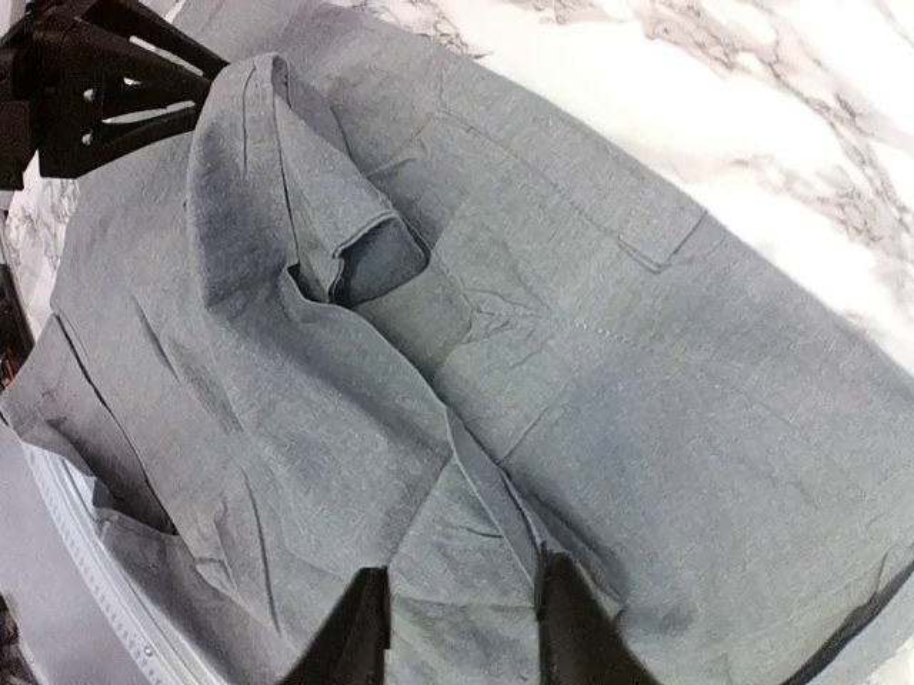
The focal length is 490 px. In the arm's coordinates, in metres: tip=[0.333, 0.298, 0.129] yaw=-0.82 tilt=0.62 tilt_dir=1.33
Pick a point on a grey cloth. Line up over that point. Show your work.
Grey cloth: pixel (687, 427)
Where the gripper would land: (543, 479)
Offset right in the image ~ 0.058 m
Offset up in the image ~ 0.023 m
Image right, in the arm's axes = (cos(yaw), sin(yaw)) = (cos(-0.82), sin(-0.82)) = (0.682, -0.731)
Image up, in the arm's axes = (-sin(yaw), cos(yaw)) = (0.731, 0.682)
Move = offset right * image right + offset up * image up = 0.058 * (0.682, -0.731) + 0.023 * (0.731, 0.682) = (0.056, -0.027) m
Target = tip + move = (0.333, 0.298) + (0.056, -0.027) = (0.389, 0.271) m
Length of the move = sqrt(0.056**2 + (-0.027)**2) = 0.062 m
Lined up before moving (within 0.02 m)? 0.062 >= 0.02, so no
